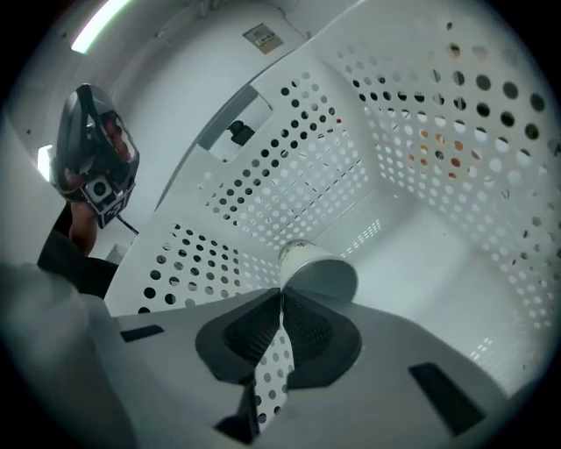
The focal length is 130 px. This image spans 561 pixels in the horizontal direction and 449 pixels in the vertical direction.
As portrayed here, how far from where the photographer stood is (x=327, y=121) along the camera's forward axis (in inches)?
4.91

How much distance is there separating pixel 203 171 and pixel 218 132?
44 mm

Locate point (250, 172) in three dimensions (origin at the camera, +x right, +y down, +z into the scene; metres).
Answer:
(-0.036, -0.059, 0.143)

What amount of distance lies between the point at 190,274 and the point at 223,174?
0.11 m

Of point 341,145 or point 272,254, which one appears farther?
point 272,254

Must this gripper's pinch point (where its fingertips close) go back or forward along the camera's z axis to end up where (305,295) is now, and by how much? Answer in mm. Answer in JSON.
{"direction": "back", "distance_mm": 20}

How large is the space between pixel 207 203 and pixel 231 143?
8.252 feet

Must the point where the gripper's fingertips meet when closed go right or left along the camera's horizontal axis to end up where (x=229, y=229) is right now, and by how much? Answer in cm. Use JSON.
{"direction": "left", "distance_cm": 6.4}

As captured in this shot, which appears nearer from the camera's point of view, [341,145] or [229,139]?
[341,145]

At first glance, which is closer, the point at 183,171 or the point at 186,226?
the point at 183,171

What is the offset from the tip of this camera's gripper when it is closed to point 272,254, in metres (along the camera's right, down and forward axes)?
(-0.009, -0.004, 0.098)

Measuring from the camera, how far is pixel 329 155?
0.15m

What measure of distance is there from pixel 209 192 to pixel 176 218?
52 mm

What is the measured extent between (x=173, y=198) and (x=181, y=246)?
58mm

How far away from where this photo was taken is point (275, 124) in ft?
0.39

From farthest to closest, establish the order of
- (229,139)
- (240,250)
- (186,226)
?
(229,139) → (240,250) → (186,226)

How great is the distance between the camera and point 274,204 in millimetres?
172

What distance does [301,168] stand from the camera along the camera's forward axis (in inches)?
6.11

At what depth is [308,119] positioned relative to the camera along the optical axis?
0.12m

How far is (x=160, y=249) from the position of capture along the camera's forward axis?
3.92 inches

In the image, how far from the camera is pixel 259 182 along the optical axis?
0.504 ft

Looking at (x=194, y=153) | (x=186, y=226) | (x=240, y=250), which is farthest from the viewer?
(x=240, y=250)

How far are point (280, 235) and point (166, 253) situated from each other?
0.476 ft

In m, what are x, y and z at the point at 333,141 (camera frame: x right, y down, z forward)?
(0.063, -0.101, 0.142)

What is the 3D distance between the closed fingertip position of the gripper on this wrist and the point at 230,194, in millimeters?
113

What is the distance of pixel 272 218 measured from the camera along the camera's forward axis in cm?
18.2

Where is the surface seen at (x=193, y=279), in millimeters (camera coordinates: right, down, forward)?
(-86, 54, 109)
